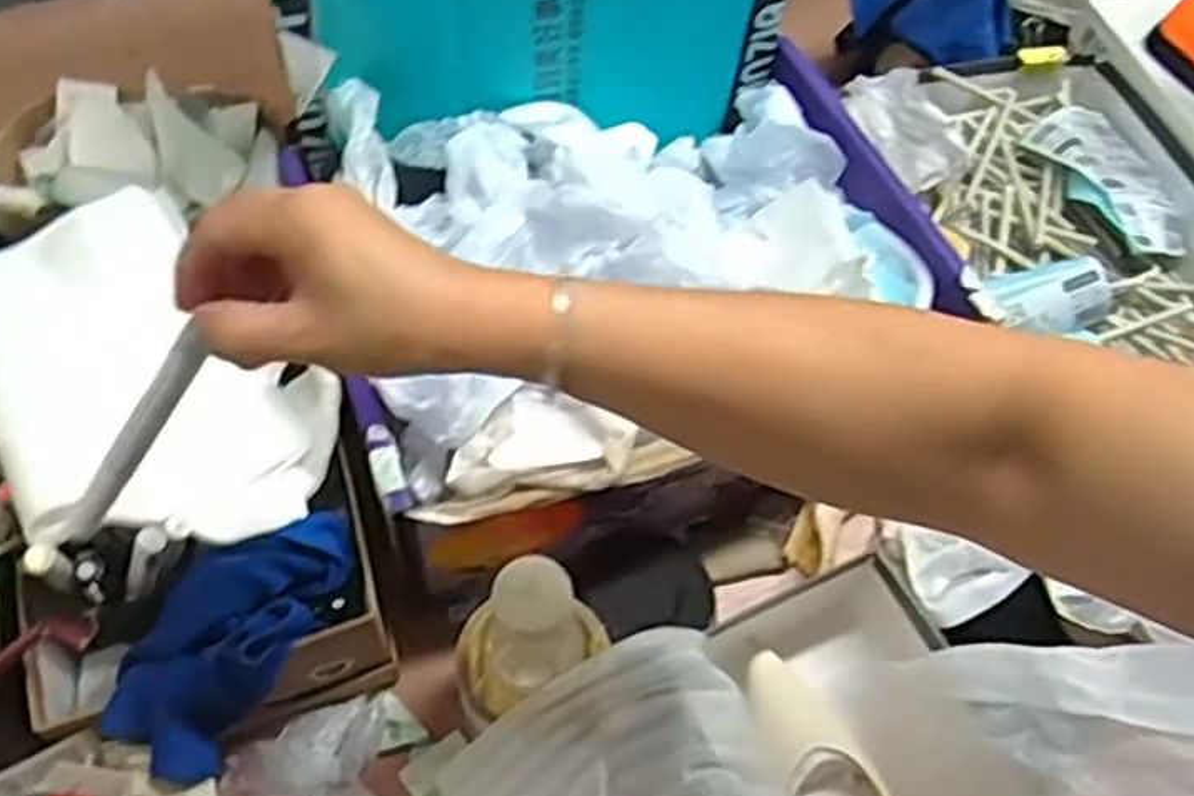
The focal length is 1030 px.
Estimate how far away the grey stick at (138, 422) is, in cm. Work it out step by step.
Edge pixels: (200, 334), (72, 543)
Real span ≈ 10.8 cm
Span in the image = √((200 − 72)² + (543 − 334)²) = 245 px
Depth = focal length × real span / span in the image = 1030 × 10.8 / 245 = 45.4 cm
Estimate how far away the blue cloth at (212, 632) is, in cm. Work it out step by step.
Edge pixels: (339, 513), (151, 775)
Real span ≈ 17.9 cm
Span in the image = √((339 − 151)² + (775 − 513)²) = 322 px
Depth = focal length × real span / span in the image = 1030 × 17.9 / 322 = 57.3 cm
